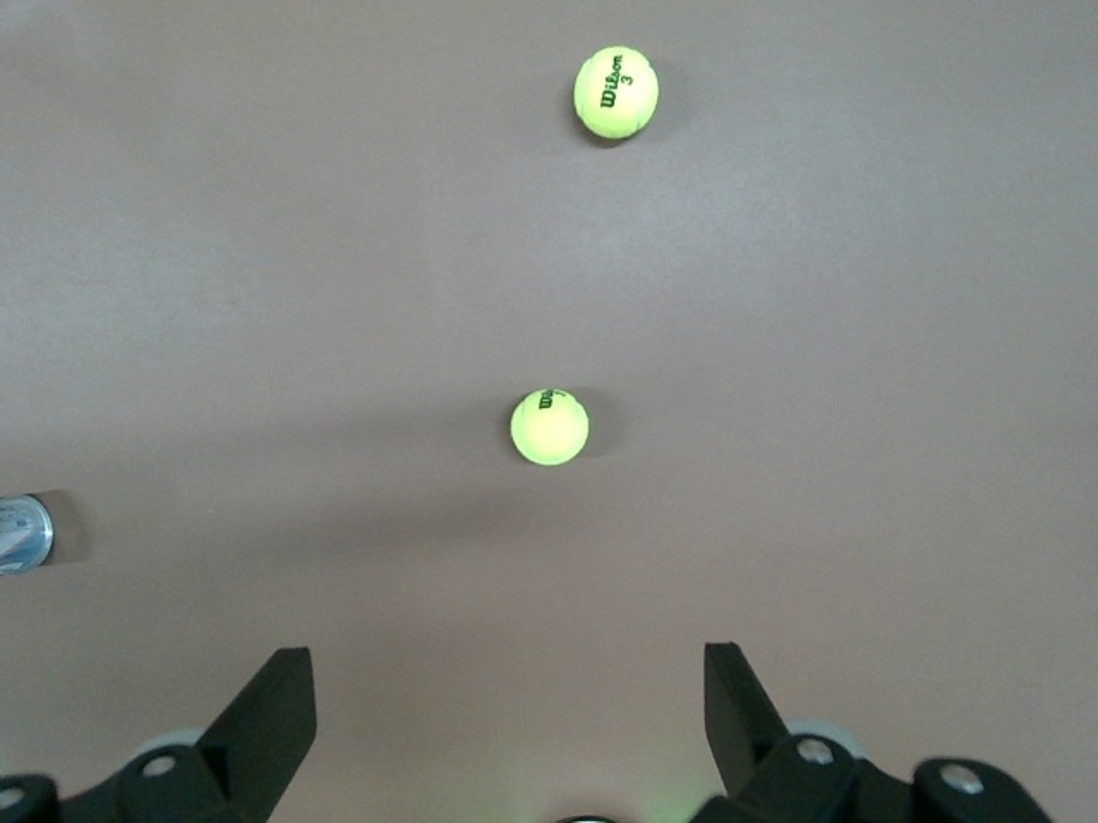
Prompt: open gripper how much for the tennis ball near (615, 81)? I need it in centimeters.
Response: Approximately 6.6 cm.

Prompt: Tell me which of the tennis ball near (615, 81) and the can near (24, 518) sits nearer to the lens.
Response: The tennis ball is the nearer one.

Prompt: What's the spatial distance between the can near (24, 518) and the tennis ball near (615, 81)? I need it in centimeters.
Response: 67.6 cm

